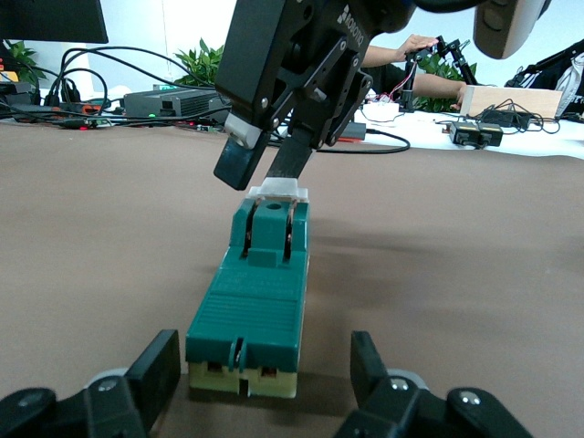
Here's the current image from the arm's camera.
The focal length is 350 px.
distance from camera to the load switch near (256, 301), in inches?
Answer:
Around 6in.
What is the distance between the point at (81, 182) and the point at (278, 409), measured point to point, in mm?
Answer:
Around 342mm.
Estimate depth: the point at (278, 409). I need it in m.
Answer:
Around 0.14m.
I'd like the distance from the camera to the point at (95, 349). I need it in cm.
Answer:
Around 16cm.
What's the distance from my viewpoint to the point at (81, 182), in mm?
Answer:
Around 373mm.
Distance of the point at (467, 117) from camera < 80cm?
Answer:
No.
